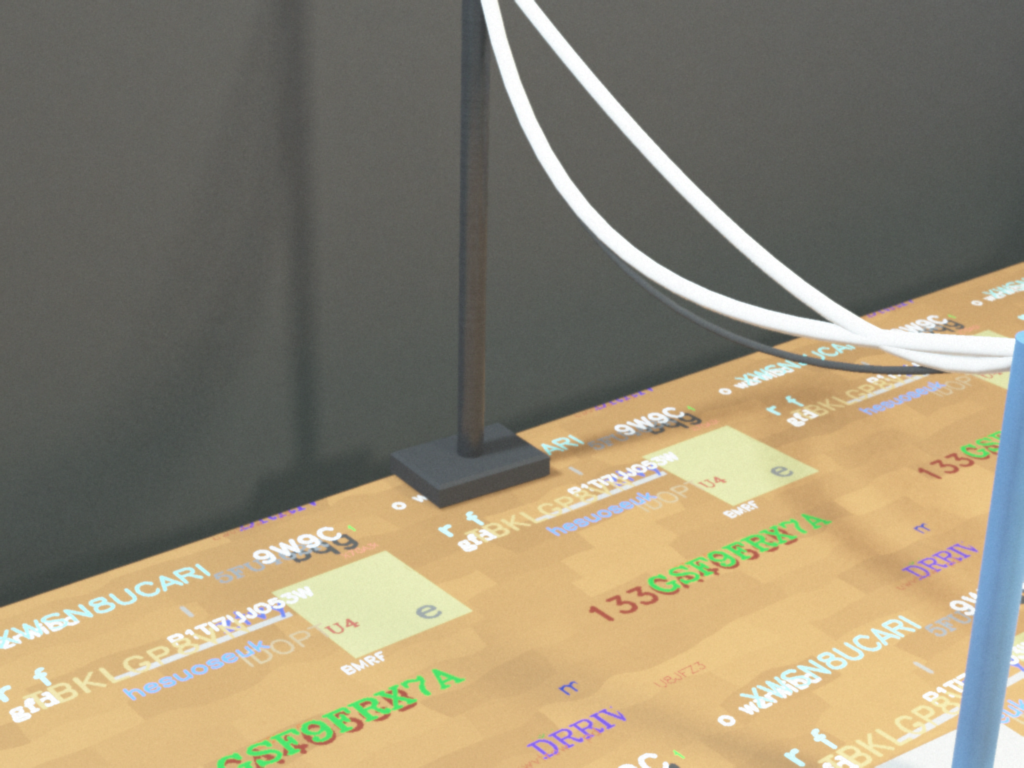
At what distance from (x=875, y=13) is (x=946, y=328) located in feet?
0.83

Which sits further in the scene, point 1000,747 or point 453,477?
point 453,477

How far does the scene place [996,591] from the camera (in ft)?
2.28

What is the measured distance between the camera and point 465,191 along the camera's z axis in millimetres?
949

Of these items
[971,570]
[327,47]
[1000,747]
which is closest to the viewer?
[1000,747]

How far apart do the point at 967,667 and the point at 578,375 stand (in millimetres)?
574

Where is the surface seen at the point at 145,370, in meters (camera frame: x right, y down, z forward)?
(-0.209, -0.008, 1.031)

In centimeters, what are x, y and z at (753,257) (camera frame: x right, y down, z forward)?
(10.4, -5.4, 77.5)

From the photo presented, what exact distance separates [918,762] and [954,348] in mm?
189

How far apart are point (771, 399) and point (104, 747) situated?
0.51 m

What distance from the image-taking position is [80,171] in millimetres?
962

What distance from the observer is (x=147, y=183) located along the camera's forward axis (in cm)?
99.1

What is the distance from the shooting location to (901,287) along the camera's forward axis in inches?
57.85

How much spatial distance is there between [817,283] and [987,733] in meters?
0.71

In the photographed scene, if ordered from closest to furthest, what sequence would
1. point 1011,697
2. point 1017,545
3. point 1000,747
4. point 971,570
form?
point 1017,545 < point 1000,747 < point 1011,697 < point 971,570

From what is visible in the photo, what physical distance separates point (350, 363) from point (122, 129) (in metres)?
0.23

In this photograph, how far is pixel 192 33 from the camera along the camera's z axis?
0.98m

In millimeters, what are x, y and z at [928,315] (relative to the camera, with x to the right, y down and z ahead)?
(291, -48, 1261)

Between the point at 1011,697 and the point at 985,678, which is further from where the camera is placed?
the point at 1011,697

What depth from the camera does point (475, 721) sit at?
2.657ft

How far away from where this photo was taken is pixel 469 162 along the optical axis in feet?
3.09

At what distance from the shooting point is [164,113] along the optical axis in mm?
983

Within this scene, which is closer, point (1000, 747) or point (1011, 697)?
point (1000, 747)
